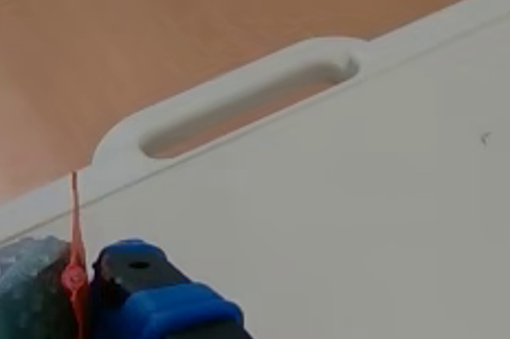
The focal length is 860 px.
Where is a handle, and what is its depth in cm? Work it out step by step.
Pixel: (247, 91)
Edges: (93, 163), (366, 42)
Apparent span = sqrt((366 - 93)^2 + (163 - 42)^2) = 299 px
Real span: about 13.0 cm
Distance = focal length * real span / apparent span = 860 * 13.0 / 299 = 37.4 cm
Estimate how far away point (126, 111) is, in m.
0.69
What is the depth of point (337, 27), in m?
0.71
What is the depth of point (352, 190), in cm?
33.0
